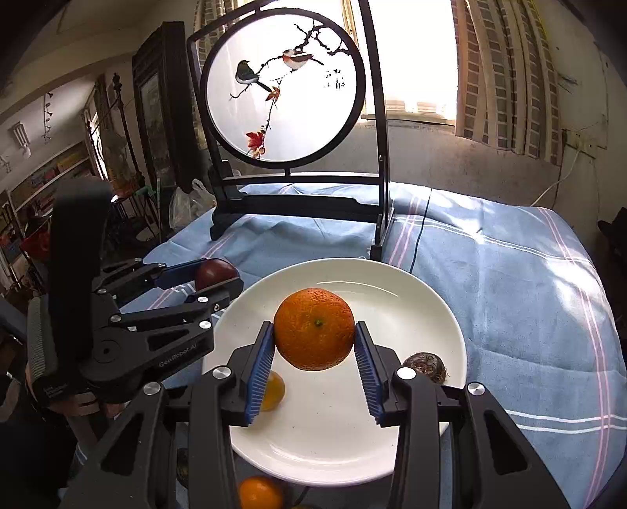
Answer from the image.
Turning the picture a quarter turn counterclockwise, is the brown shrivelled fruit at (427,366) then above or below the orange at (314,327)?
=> Above.
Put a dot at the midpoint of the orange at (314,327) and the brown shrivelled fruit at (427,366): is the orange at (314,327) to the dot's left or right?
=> Left.
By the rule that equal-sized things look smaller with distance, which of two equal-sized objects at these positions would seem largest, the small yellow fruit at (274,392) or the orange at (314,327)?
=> The orange.
